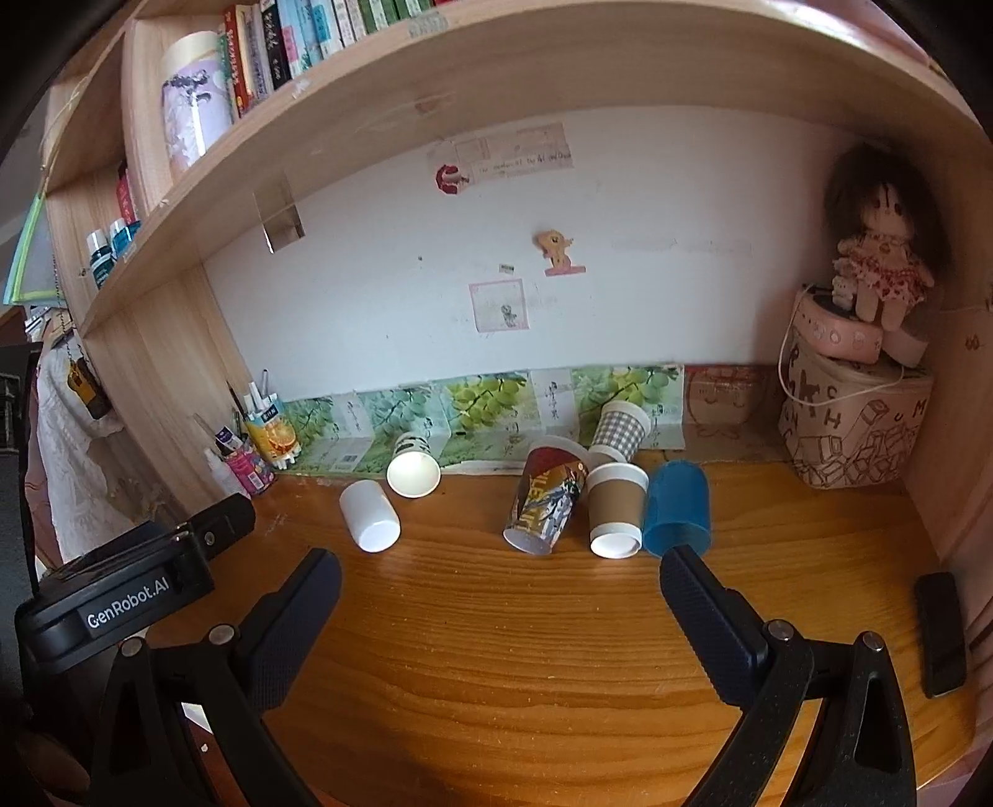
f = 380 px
Prompt: If the paper cup at (619, 486) and the plain cup at (370, 516) traded places in a tray, with the paper cup at (619, 486) moving to where the plain cup at (370, 516) is, which way in the image would the paper cup at (619, 486) move, right or left? Answer in JSON.
Response: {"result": "left"}

Prompt: If a robot misplaced the paper cup at (619, 486) onto the plain cup at (370, 516)'s location, which direction in the image fixes it, right or left? Answer in JSON.
Response: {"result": "right"}

